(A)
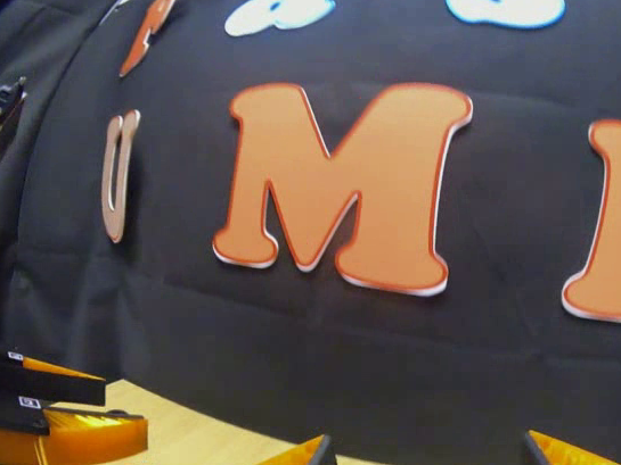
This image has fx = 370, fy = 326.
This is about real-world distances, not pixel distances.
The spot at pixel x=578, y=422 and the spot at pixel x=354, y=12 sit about 87 centimeters from each other.
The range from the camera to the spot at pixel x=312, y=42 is 54 centimeters.
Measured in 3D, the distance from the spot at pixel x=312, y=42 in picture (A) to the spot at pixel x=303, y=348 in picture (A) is 57 centimeters.
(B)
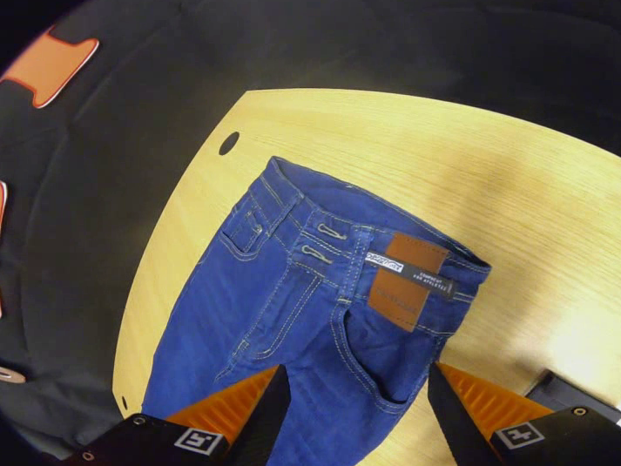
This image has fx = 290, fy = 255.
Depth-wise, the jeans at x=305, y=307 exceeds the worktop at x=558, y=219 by 8 centimeters.
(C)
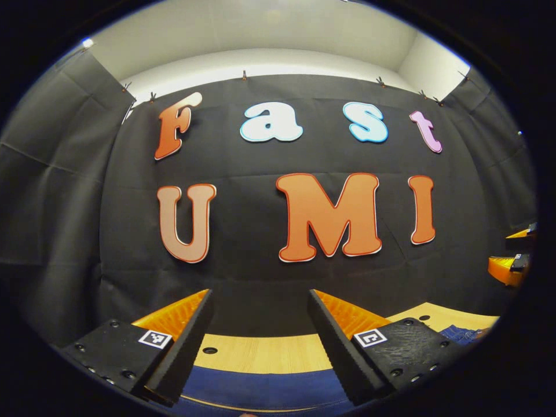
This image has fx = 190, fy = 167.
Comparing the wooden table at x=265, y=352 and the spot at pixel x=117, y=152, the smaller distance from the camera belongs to the wooden table at x=265, y=352.
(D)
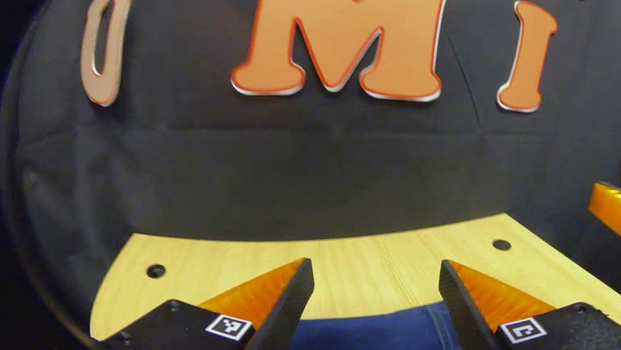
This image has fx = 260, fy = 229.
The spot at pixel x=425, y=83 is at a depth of 39 centimeters.
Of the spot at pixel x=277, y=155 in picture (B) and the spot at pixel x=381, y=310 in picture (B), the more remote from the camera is the spot at pixel x=277, y=155 in picture (B).
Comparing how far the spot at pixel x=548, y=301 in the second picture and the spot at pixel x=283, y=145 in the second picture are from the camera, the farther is the spot at pixel x=283, y=145 in the second picture.
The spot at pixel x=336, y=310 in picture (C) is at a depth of 11 centimeters.
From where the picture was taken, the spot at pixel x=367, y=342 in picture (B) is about 19 centimeters away.
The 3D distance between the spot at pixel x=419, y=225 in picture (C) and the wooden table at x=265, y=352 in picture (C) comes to 80 centimeters.
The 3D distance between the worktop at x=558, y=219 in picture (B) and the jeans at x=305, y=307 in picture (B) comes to 22 centimeters.
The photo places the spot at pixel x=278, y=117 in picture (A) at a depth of 54 centimeters.
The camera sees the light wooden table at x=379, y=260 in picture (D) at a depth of 53 centimeters.
